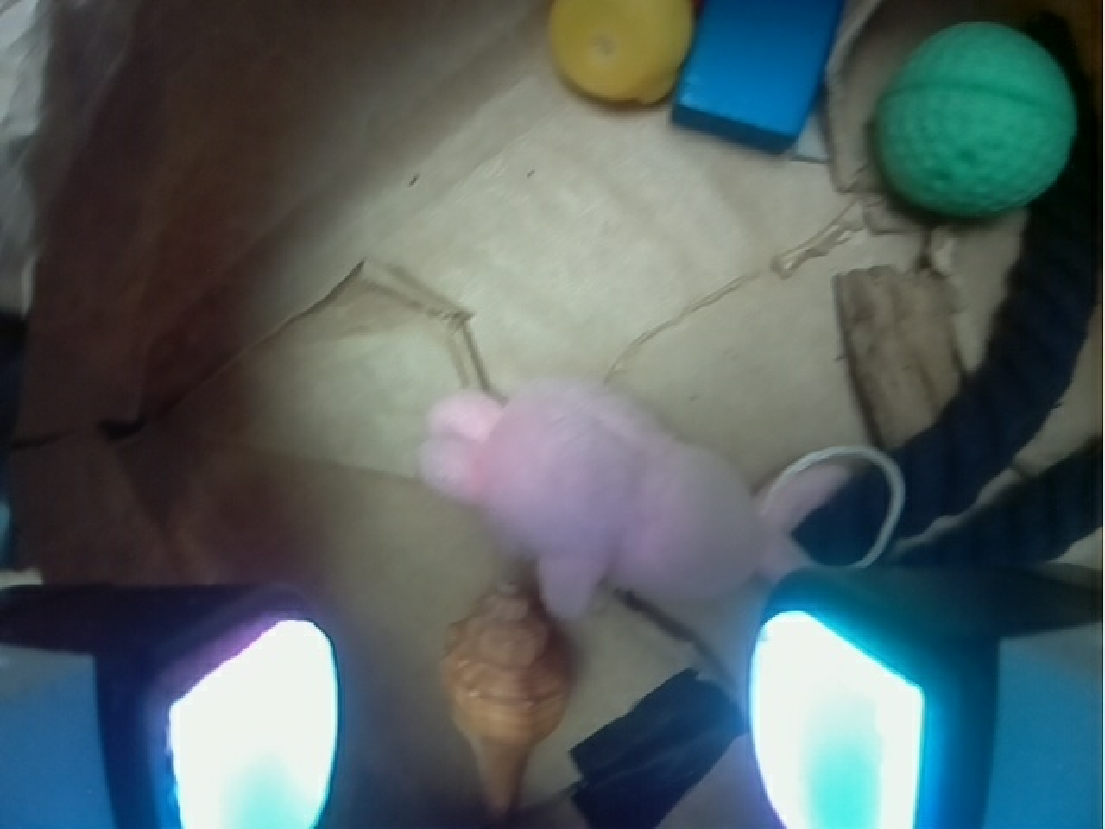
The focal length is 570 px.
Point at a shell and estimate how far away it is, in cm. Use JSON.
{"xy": [508, 686], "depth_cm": 12.3}
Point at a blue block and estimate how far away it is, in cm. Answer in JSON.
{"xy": [755, 64], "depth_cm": 12.4}
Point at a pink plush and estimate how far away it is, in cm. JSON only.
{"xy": [596, 494], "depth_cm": 11.8}
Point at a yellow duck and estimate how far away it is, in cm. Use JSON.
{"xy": [622, 42], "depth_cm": 12.6}
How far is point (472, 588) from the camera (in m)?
0.15
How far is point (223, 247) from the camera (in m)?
0.14
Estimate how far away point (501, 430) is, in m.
0.12
